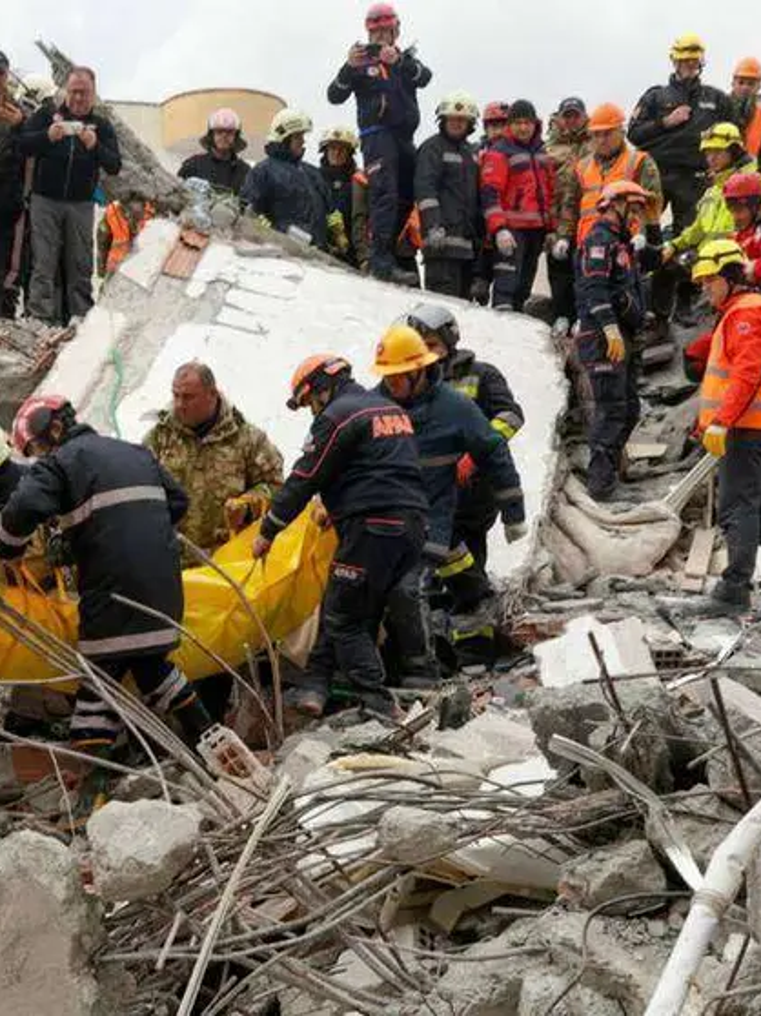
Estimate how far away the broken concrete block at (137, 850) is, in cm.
430.9
